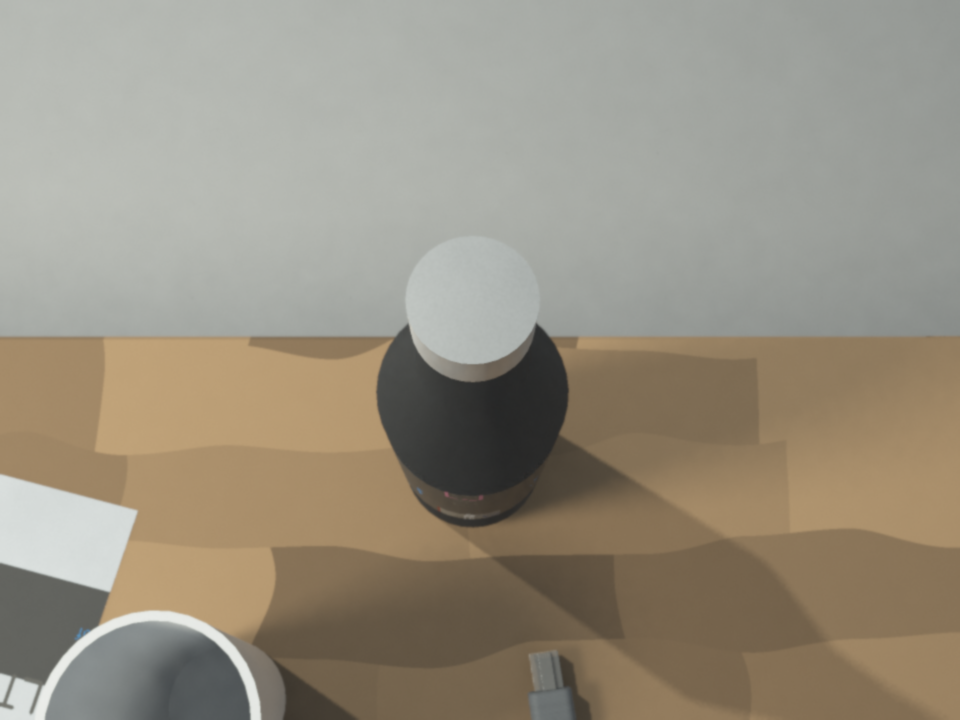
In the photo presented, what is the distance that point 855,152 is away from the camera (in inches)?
48.36

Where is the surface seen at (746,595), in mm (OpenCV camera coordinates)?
(114, 101, 438)

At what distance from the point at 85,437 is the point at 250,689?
17.7 centimetres

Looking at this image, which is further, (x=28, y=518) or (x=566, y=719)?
(x=28, y=518)

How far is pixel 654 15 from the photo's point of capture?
1.27 m

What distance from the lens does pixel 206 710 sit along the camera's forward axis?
42.1 cm

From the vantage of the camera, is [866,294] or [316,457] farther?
[866,294]

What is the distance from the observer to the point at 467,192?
47.71 inches

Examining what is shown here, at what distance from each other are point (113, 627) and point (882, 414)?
331 mm

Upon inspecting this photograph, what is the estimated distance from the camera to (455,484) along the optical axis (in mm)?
310

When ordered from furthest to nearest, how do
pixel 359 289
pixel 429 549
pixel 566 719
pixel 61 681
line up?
pixel 359 289 → pixel 429 549 → pixel 566 719 → pixel 61 681

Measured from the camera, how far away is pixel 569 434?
0.46 m

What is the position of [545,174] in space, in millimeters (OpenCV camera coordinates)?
(78, -221, 1218)

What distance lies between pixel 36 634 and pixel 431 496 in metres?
0.20

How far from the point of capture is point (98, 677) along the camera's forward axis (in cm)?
35.4

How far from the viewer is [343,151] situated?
1.22m

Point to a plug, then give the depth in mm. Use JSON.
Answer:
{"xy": [549, 689], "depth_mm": 416}

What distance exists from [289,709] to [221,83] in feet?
3.21
